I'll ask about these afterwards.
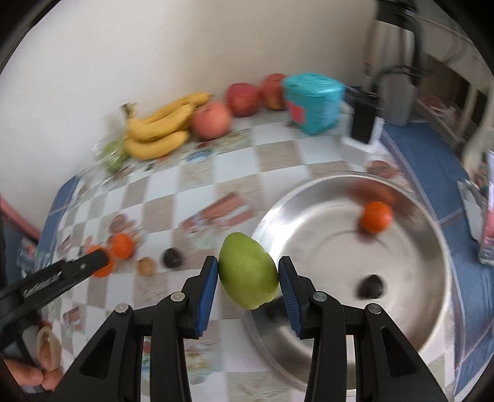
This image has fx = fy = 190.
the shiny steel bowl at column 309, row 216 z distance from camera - 20.9 cm.
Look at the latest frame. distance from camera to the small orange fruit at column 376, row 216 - 16.4 cm.
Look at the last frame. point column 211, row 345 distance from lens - 16.4 cm.
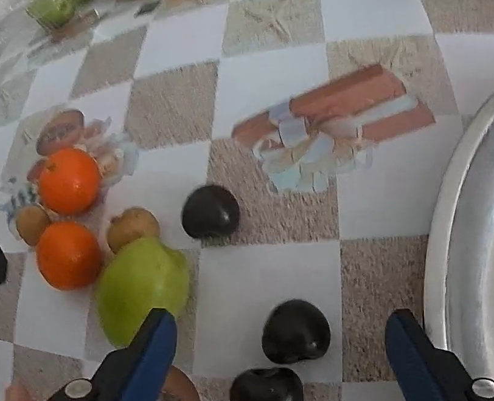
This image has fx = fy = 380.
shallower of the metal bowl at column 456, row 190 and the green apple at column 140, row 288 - The metal bowl.
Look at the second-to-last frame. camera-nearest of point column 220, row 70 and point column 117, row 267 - Point column 117, row 267.
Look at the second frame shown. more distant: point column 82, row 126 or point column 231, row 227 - Point column 82, row 126.
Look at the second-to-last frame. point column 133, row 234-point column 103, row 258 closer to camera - Point column 103, row 258.
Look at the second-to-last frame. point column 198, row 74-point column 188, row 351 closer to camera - Point column 188, row 351.
